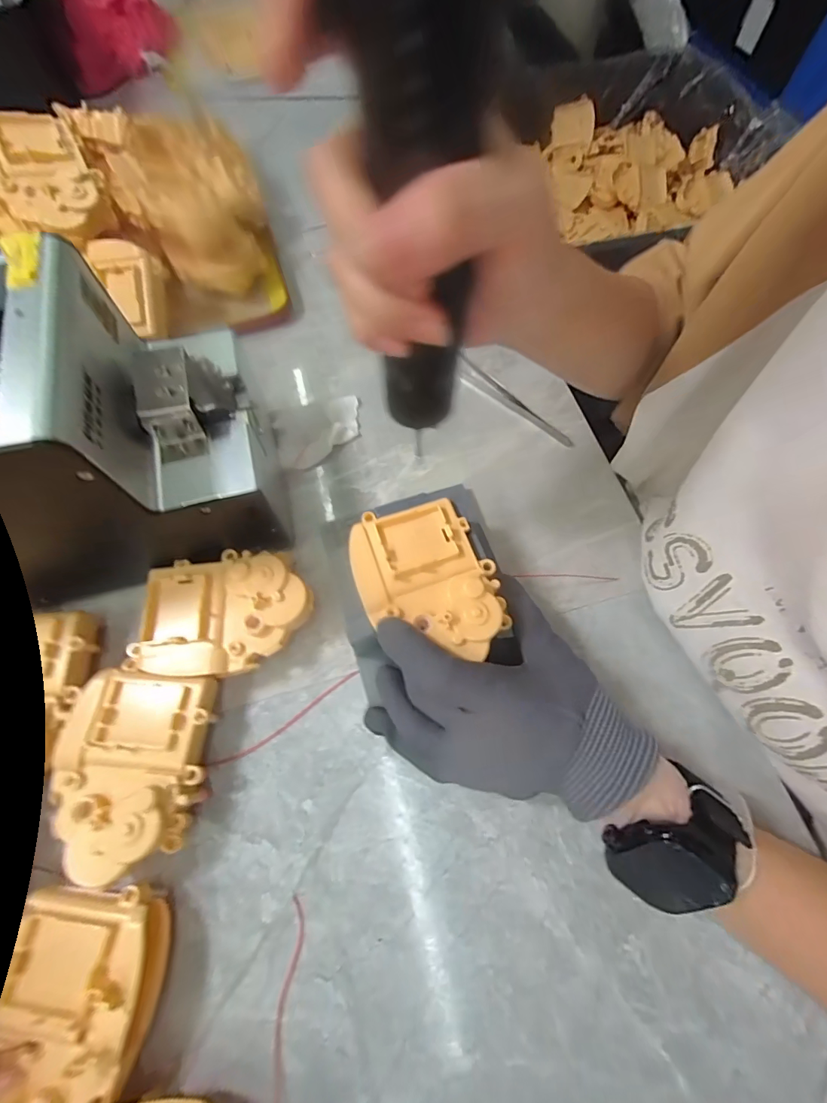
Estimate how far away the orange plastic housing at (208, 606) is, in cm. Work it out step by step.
Opposite edges: (142, 611), (312, 611)
Real span ≈ 10.4 cm
Apparent span = 312 - 142 = 170 px
Focal length ≈ 430 px
Depth = focal length * real span / apparent span = 430 * 10.4 / 170 = 26.3 cm
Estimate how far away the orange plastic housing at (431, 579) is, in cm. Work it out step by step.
Opposite edges: (353, 579), (499, 580)
Real span ≈ 8.0 cm
Apparent span = sqrt((499 - 353)^2 + (580 - 579)^2) = 146 px
Depth = focal length * real span / apparent span = 430 * 8.0 / 146 = 23.6 cm
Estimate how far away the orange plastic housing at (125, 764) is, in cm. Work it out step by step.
Opposite edges: (107, 668), (107, 888)
Real span ≈ 12.0 cm
Apparent span = 888 - 668 = 220 px
Depth = focal length * real span / apparent span = 430 * 12.0 / 220 = 23.5 cm
